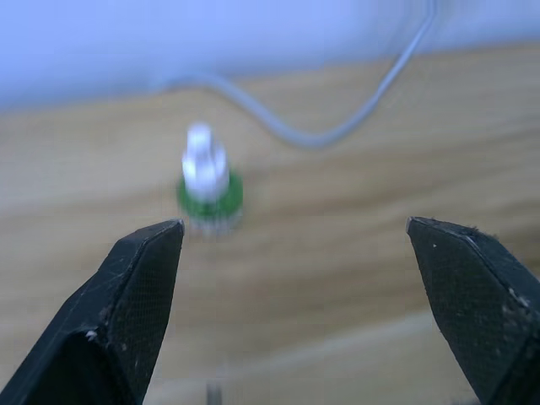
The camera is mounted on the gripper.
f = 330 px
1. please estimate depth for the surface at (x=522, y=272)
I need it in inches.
About 2.6 inches
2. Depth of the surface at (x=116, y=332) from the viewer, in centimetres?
About 6.0 centimetres
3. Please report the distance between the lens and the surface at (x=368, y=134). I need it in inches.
About 10.7 inches
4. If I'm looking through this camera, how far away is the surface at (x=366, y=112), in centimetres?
About 28.5 centimetres
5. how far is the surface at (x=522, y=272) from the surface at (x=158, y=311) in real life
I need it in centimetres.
About 7.9 centimetres
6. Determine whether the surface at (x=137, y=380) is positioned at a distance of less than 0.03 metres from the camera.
No
